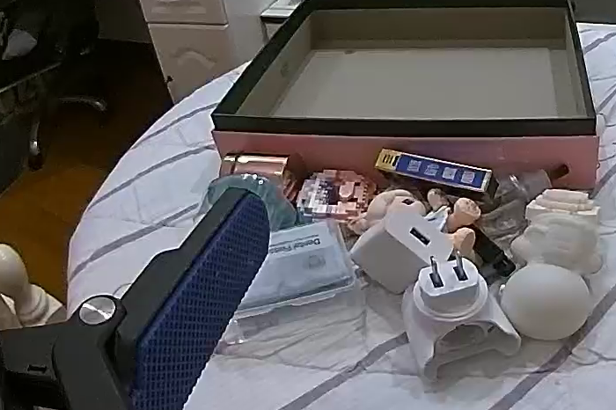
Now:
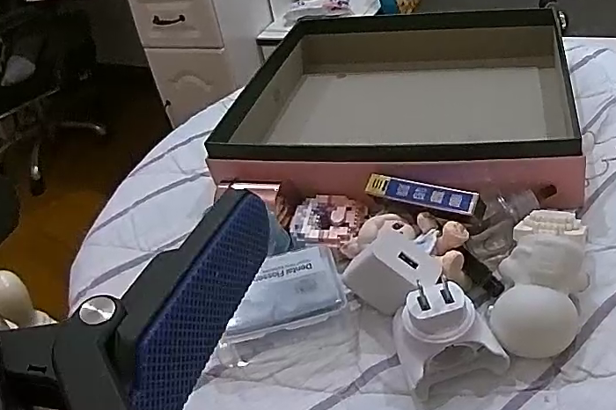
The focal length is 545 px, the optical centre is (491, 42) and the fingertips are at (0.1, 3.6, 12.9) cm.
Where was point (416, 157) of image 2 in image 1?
[428, 132]
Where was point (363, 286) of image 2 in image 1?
[372, 263]
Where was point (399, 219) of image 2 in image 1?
[410, 195]
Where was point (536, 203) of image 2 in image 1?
[548, 183]
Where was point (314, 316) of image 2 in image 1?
[322, 292]
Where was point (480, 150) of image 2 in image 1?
[493, 127]
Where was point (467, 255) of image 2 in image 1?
[479, 233]
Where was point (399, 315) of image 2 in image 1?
[409, 293]
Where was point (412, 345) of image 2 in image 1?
[422, 323]
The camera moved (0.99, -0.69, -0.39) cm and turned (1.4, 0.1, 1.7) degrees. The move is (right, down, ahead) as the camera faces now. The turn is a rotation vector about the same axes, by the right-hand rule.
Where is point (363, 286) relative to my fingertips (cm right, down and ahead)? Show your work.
In image 1: (372, 263)
Lens distortion: too large to triangulate
Depth by eye ≈ 28.4 cm
Right of the camera ≈ -7.3 cm
Down from the camera ≈ 14.0 cm
From the fingertips = (right, down, depth) − fingertips = (-7.3, 14.0, 28.4) − (0.1, 3.6, 12.9) = (-7.4, 10.4, 15.5) cm
Between the fingers? no
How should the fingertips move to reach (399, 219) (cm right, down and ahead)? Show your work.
In image 1: (410, 195)
Lens distortion: too large to triangulate
Depth by eye ≈ 33.7 cm
Right of the camera ≈ -6.0 cm
Down from the camera ≈ 11.5 cm
From the fingertips = (right, down, depth) − fingertips = (-6.0, 11.5, 33.7) − (0.1, 3.6, 12.9) = (-6.1, 7.9, 20.8) cm
Between the fingers? no
